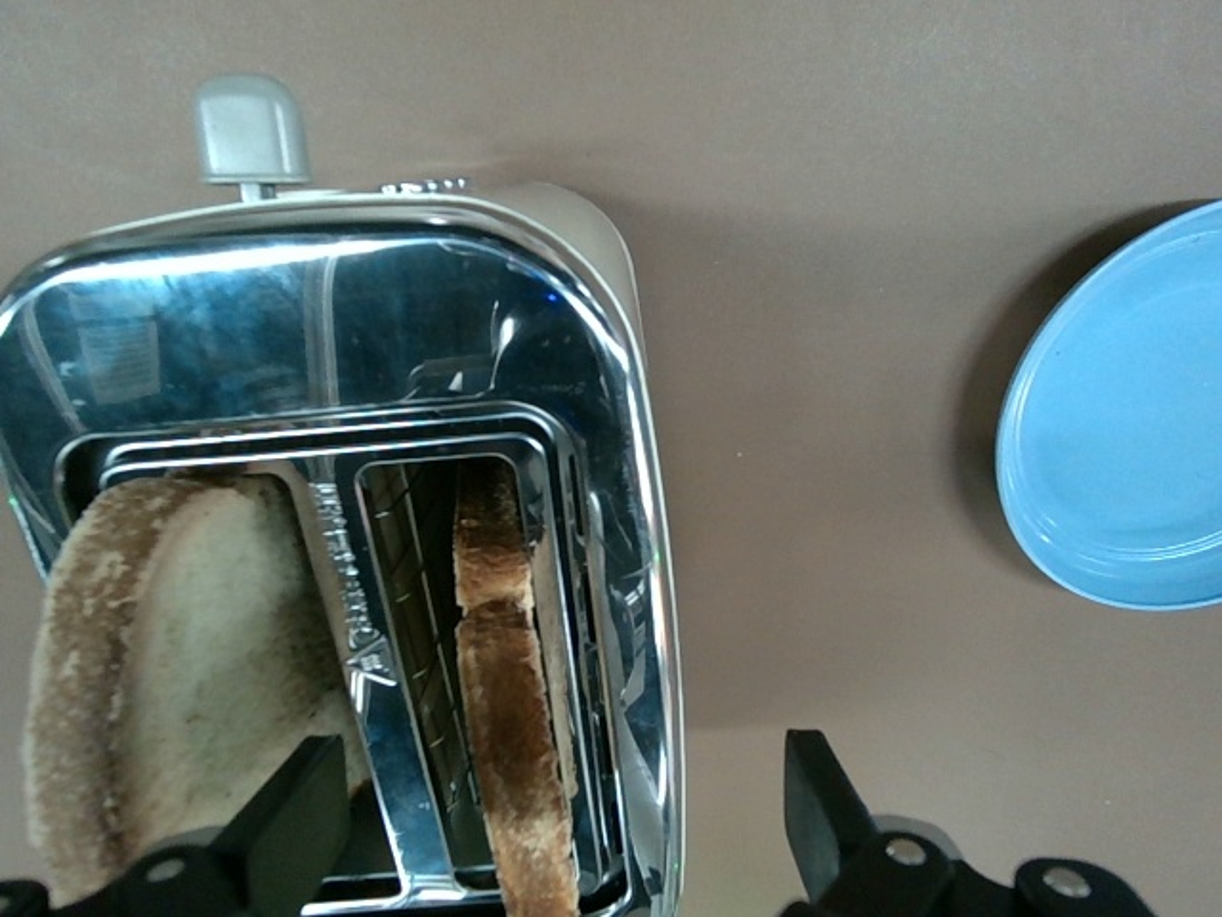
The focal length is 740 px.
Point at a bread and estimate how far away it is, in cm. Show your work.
Pixel: (184, 654)
Edges: (29, 712), (325, 622)
Size in pixels = √((325 − 29)² + (712 − 622)²) = 309 px
Real size ≈ 6.4 cm
Depth = focal length × real size / size in pixels = 740 × 6.4 / 309 = 15.3 cm
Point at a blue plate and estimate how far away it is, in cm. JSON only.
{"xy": [1110, 438], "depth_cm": 35.2}
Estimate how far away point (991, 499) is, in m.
0.37
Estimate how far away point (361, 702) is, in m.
0.19
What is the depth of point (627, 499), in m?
0.17
